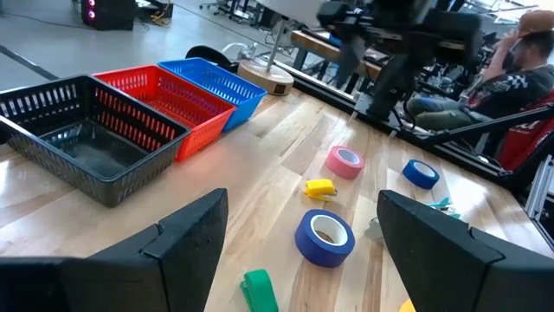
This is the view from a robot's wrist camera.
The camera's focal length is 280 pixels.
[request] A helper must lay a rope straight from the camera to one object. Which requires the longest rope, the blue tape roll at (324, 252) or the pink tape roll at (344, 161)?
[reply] The pink tape roll
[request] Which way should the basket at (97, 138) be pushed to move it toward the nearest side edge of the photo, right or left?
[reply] Left
